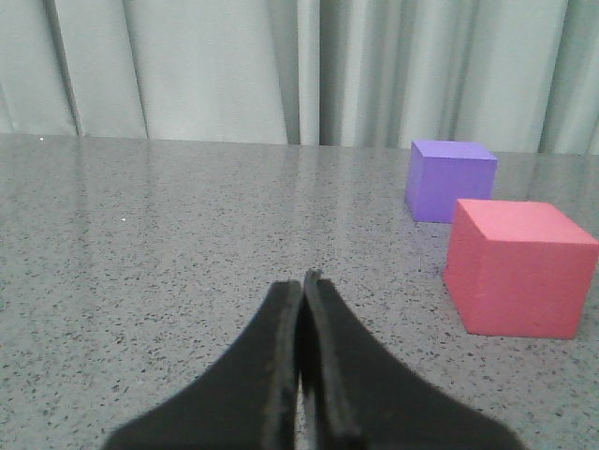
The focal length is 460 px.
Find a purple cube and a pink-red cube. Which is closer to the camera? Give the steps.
Purple cube: pixel (449, 179), depth ≈ 38.6 cm
Pink-red cube: pixel (518, 266), depth ≈ 23.9 cm
Comparison: 23.9 < 38.6
Closer to the camera: pink-red cube
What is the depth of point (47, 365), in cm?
22.6
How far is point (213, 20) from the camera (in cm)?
59.0
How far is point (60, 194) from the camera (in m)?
0.438
